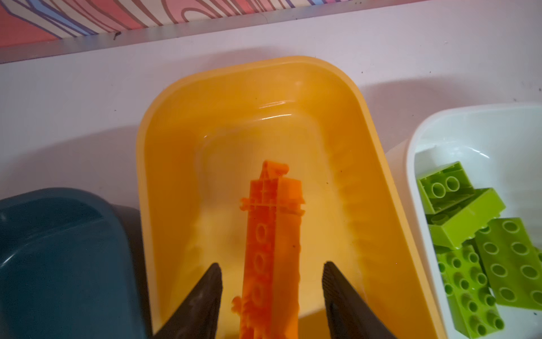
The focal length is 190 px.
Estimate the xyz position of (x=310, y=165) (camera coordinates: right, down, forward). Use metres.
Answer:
(0.038, 0.000, 0.193)

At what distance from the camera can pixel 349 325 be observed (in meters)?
0.070

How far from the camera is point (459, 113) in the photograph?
144mm

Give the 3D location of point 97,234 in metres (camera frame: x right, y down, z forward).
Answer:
(-0.157, 0.057, 0.170)

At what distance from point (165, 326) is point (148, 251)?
0.215ft

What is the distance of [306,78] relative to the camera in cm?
15.9

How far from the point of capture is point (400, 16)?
24.6 centimetres

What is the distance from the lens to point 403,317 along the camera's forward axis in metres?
0.136

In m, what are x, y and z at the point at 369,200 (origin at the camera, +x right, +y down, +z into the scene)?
(0.077, 0.026, 0.151)

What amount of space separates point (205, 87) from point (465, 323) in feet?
0.909

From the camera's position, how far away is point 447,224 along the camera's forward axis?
0.159 m

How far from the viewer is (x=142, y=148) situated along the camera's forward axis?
123 mm

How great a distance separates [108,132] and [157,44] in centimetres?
10.7

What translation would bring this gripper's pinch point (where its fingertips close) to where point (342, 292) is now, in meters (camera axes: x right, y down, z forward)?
(0.029, -0.004, -0.019)

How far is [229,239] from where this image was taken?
17.5cm

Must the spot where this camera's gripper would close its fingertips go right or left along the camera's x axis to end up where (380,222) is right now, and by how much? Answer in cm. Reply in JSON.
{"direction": "right", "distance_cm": 8.2}

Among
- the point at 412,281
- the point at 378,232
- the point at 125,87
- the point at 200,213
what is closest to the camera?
the point at 412,281

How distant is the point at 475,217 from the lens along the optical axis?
162mm

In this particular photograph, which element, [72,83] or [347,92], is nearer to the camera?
[347,92]

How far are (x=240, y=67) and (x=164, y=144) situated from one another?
0.079m

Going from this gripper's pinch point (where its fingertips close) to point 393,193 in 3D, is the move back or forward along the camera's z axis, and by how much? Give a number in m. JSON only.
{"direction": "forward", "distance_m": 0.034}

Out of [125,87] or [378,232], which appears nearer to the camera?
[378,232]

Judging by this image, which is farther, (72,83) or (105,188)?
(72,83)

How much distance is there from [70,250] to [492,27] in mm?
534

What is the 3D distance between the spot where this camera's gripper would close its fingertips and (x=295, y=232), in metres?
0.025

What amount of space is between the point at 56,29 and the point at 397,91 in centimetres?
40.1

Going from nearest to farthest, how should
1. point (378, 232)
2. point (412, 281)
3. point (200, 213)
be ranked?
point (412, 281), point (378, 232), point (200, 213)
